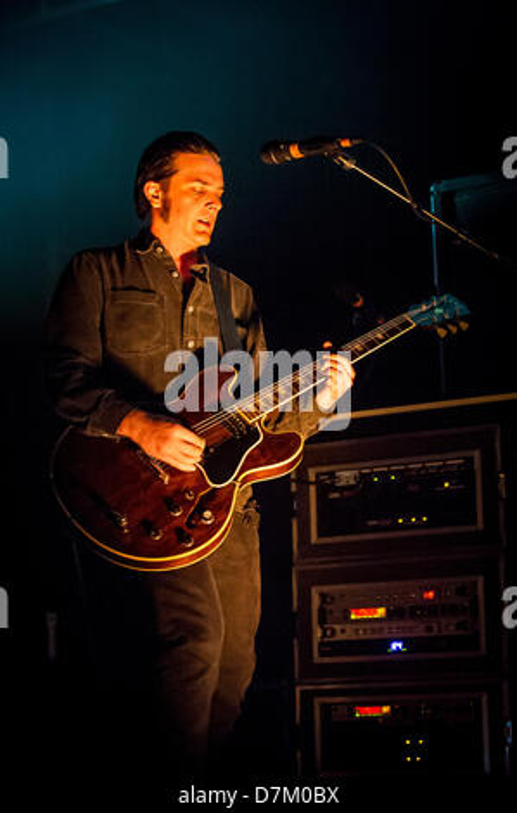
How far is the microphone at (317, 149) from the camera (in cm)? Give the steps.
Opposite edges: (259, 153), (361, 144)
Actual size across the line of sight ≈ 29.1 cm
Size in the image = √((361 − 259)² + (153 − 144)²) = 102 px
Focal length ≈ 910 px
Distance from the camera = focal length × actual size / size in the image = 910 × 29.1 / 102 = 259.6 cm
